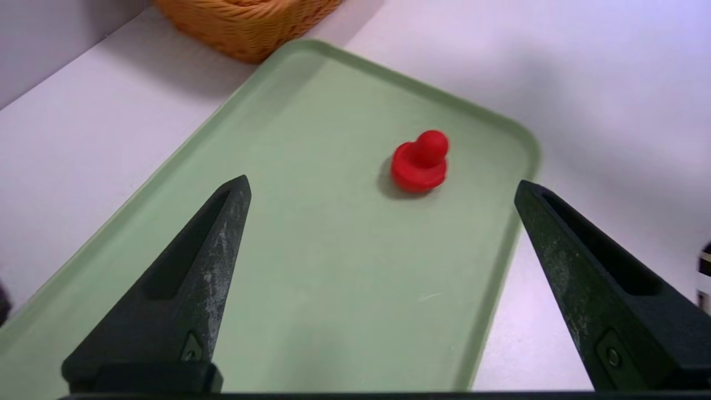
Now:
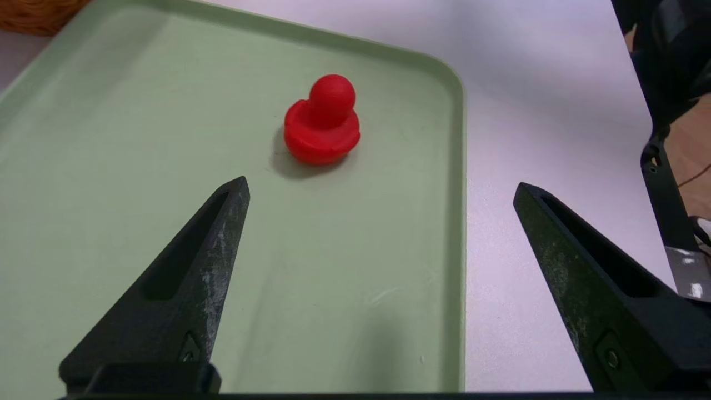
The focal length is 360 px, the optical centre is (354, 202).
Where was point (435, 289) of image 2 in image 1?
[474, 304]
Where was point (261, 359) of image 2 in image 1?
[341, 311]
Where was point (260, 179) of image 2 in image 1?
[362, 195]
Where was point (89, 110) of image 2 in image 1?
[266, 120]
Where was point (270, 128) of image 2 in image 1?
[381, 157]
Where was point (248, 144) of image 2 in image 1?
[363, 165]
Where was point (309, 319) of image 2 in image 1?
[378, 296]
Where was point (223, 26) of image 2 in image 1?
[364, 74]
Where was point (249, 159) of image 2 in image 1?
[362, 176]
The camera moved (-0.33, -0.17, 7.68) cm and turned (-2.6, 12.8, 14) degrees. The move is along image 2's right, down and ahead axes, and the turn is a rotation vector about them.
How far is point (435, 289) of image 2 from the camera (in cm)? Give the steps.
Same point in image 1: (474, 304)
Lens distortion: small
With the camera's turn undone = (474, 304) rotated by (2.6, -12.8, -14) degrees = (407, 261)
Disparity in x = 407 - 435 = -28 px
Pixels from centre = 407 - 354 = 53 px
Depth = (focal length * move right - pixels from centre * move ahead) / disparity = (360 * (-0.33) - 53 * 7.68) / (-28) = (-118.8 - 407.04) / (-28) = -525.84 / (-28) = 18.8 cm
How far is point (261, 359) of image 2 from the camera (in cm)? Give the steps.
Same point in image 1: (341, 311)
Lens distortion: small
With the camera's turn undone = (341, 311) rotated by (2.6, -12.8, -14) degrees = (286, 306)
Disparity in y = 306 - 359 = -53 px
Pixels from centre = 306 - 202 = 104 px
Depth = (focal length * move down - pixels from centre * move ahead) / disparity = (360 * (-0.17) - 104 * 7.68) / (-53) = (-61.2 - 798.72) / (-53) = -859.92 / (-53) = 16.2 cm
